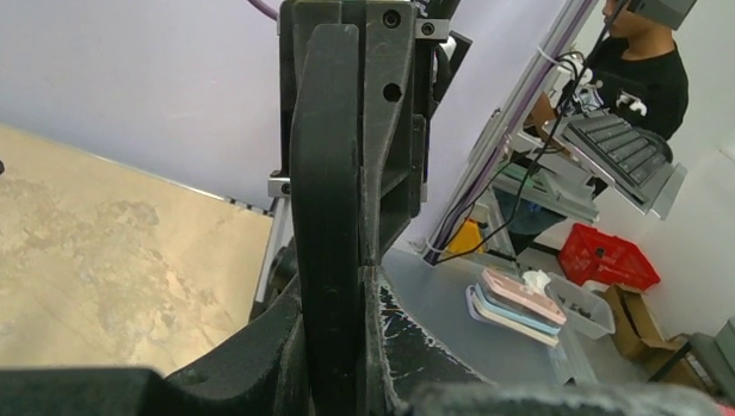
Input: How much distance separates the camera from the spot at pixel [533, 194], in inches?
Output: 55.8 inches
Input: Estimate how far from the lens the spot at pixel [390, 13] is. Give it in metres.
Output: 0.217 metres
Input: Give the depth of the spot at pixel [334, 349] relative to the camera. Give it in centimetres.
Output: 10.8 centimetres
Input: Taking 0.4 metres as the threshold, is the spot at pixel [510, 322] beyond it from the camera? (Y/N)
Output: Y
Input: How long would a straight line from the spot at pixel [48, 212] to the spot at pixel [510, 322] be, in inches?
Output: 28.0 inches
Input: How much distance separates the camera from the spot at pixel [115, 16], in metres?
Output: 0.751 metres
